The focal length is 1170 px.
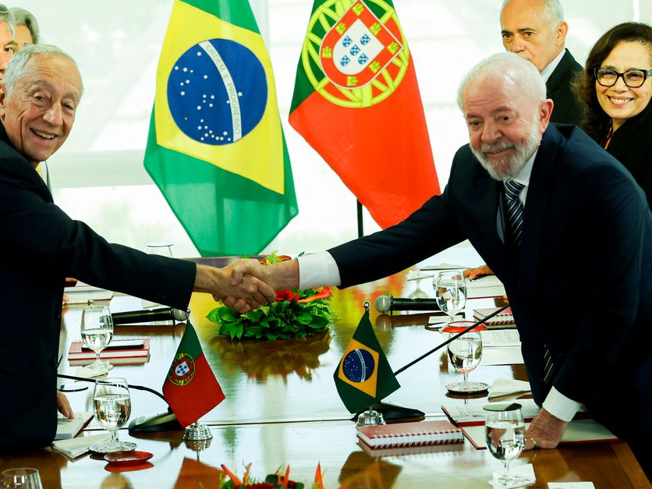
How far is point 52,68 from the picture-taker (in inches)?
118

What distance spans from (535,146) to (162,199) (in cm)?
520

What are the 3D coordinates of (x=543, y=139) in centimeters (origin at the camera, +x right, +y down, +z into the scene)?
(55, -26, 294)

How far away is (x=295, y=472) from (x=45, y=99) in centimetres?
120

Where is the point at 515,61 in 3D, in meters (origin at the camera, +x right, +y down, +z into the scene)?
(0.47, -0.46, 2.94)

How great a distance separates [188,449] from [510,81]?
1.19m

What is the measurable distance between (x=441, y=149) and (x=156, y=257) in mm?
4721

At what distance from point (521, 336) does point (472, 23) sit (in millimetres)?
4961

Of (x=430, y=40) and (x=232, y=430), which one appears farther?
(x=430, y=40)

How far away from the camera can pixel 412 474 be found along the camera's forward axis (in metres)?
2.38

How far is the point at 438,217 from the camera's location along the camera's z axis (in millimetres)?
3508

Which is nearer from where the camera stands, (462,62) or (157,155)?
(157,155)

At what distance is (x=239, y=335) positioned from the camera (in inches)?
145

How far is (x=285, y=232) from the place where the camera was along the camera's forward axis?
26.2ft

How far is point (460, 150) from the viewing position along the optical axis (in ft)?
11.0

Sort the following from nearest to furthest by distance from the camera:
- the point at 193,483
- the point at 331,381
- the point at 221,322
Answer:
the point at 193,483 < the point at 331,381 < the point at 221,322

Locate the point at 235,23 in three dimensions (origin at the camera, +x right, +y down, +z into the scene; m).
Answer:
(-0.48, -1.17, 6.24)

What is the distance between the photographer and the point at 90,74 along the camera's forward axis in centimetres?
763

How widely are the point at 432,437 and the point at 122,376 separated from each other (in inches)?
43.3

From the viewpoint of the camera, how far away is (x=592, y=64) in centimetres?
477

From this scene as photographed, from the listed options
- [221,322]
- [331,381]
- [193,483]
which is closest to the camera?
[193,483]

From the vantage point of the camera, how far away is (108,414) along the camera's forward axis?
2543 millimetres

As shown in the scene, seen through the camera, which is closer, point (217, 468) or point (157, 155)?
point (217, 468)
